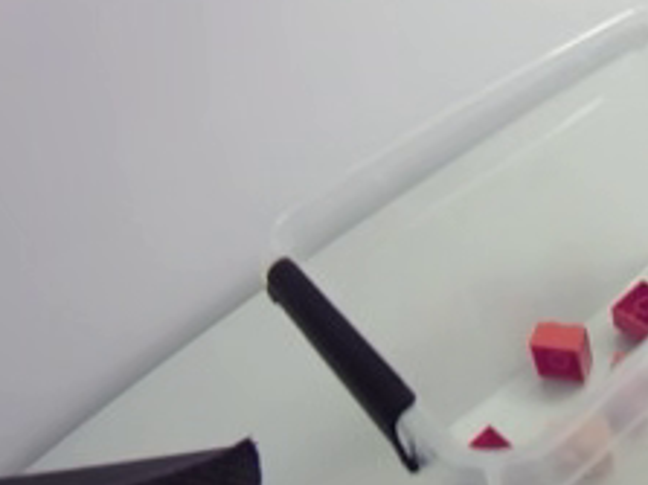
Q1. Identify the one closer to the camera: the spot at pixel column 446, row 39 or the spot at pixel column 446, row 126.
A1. spot at pixel column 446, row 126

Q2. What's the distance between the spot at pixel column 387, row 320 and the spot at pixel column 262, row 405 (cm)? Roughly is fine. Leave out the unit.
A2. 18

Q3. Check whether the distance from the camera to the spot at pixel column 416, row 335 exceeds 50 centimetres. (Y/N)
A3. N.

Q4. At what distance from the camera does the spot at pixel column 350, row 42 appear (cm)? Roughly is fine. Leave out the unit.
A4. 54

